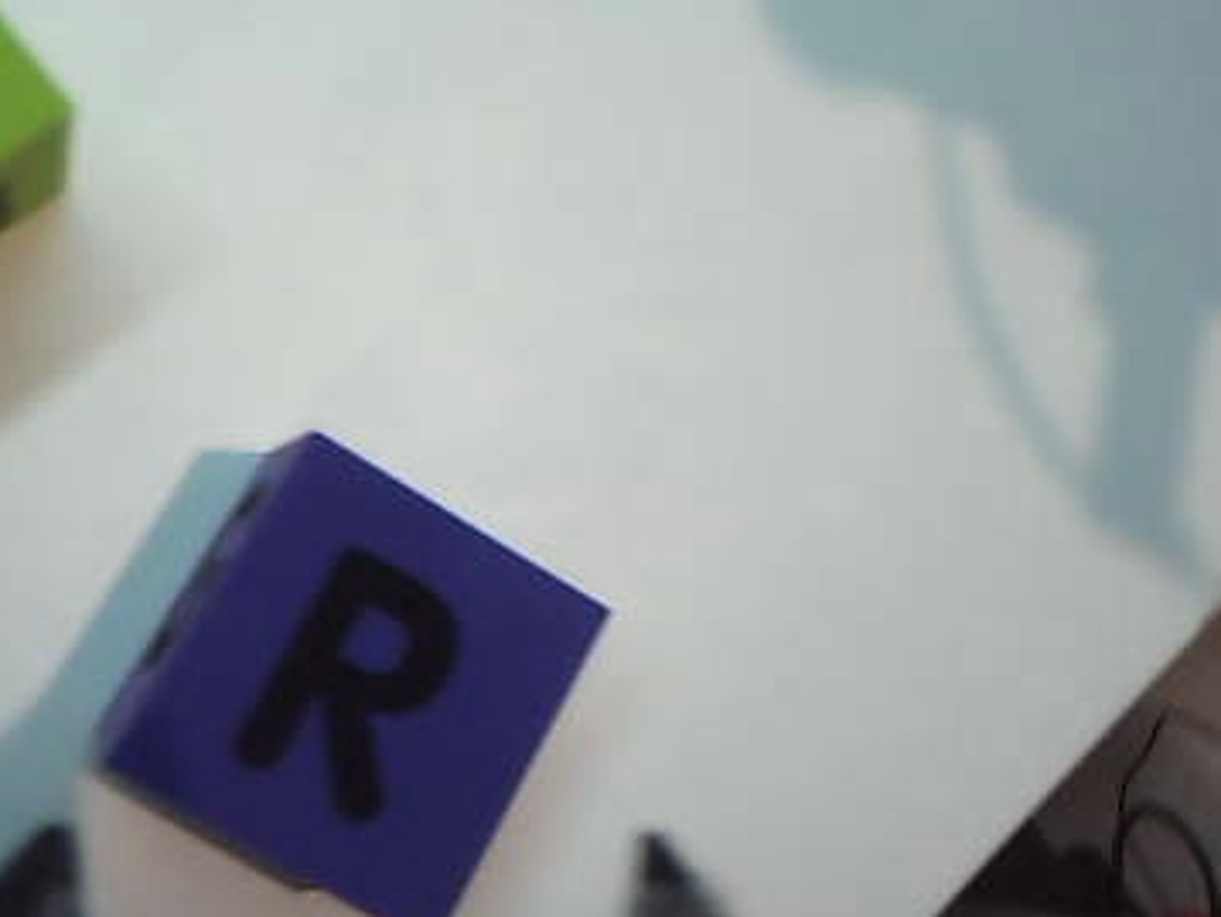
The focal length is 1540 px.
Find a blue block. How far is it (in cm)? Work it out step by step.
Position in the image: (349, 690)
Opposite edges: (252, 859), (456, 520)
Apparent size = sqrt((456 - 252)^2 + (859 - 520)^2) = 396 px
Actual size: about 5.0 cm
Depth = focal length * actual size / apparent size = 1540 * 5.0 / 396 = 19.4 cm
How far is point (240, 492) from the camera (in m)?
0.26
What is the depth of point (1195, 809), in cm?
131.9
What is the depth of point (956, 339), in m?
0.30
